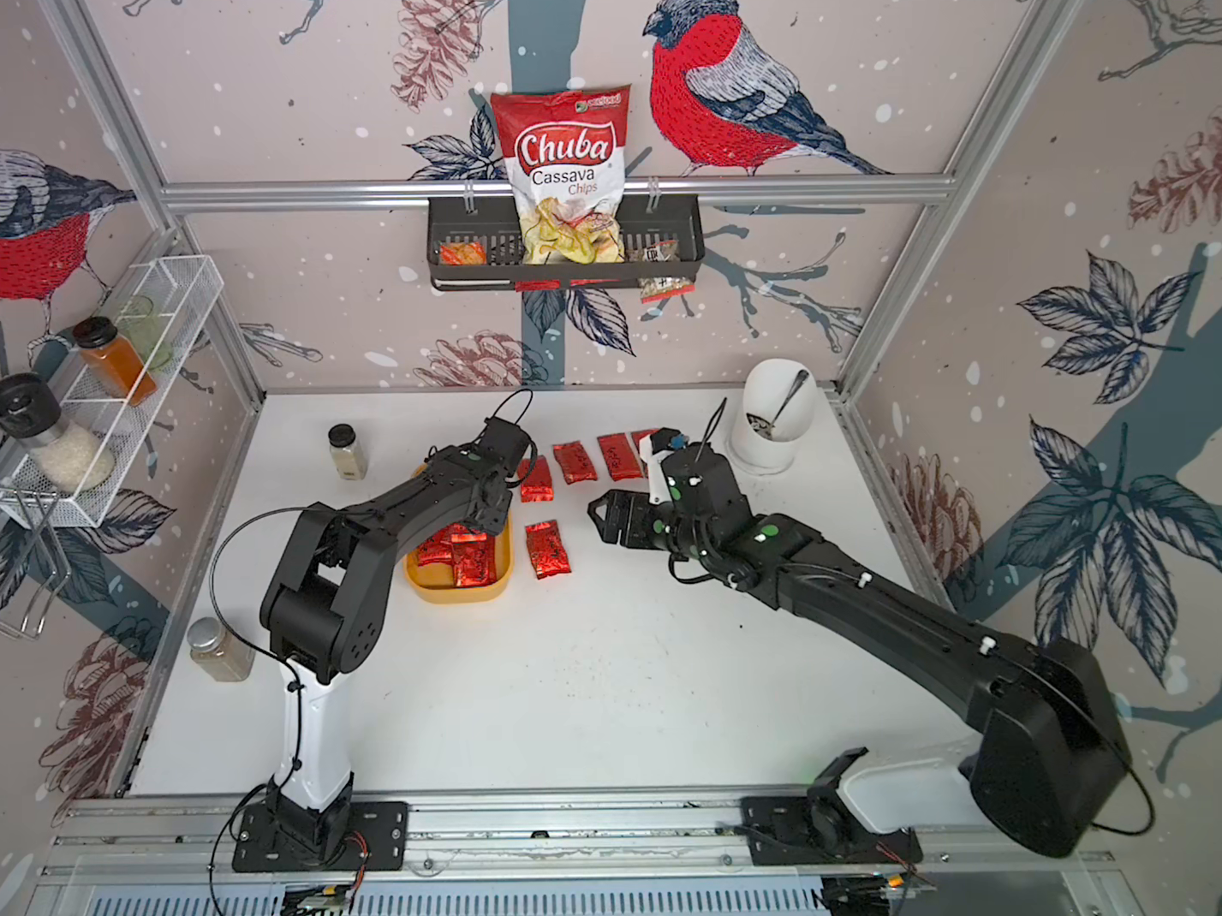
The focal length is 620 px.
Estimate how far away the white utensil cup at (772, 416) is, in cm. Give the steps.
True size: about 20.1 cm
Endpoints: (758, 473), (787, 359)
Size in the image = sqrt((787 - 758)^2 + (473 - 359)^2) = 118 px
Depth = focal length * true size / size in the image = 620 * 20.1 / 118 = 105.6 cm
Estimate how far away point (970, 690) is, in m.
0.440
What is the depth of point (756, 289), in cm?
114.2
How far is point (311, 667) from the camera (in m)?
0.553
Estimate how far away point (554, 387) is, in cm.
127.7
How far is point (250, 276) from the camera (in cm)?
108.6
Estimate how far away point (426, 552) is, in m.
0.973
